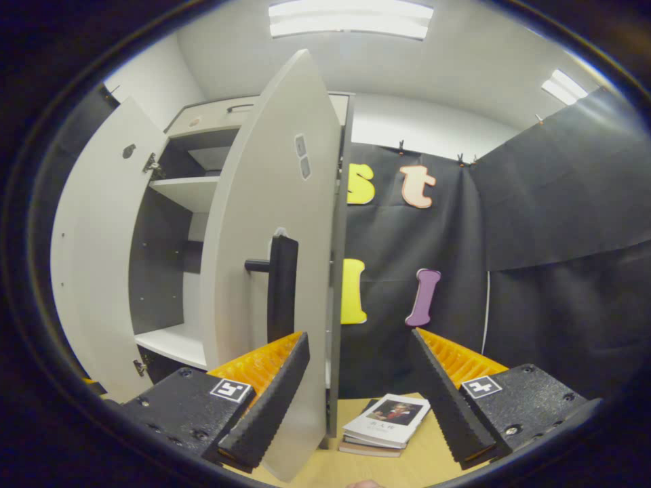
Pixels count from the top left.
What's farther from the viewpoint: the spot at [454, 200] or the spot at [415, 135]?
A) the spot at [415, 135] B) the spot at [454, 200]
A
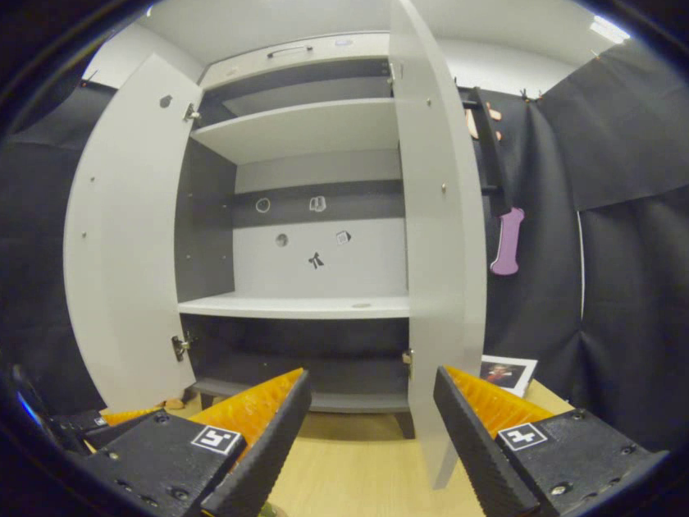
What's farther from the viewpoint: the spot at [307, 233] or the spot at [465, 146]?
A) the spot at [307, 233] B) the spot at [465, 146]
A
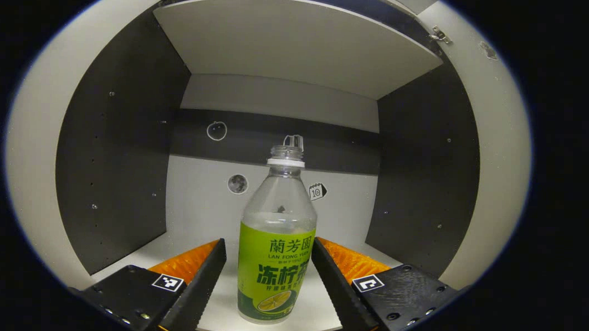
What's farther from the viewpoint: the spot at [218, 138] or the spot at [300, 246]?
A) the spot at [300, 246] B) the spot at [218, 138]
B
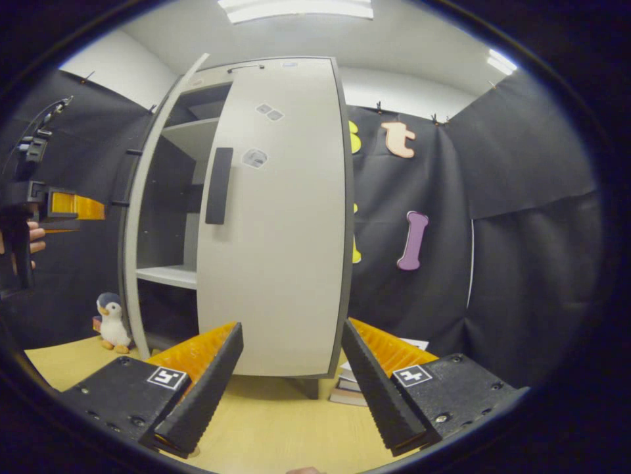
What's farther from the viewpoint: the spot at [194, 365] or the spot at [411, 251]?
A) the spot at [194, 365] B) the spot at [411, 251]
B
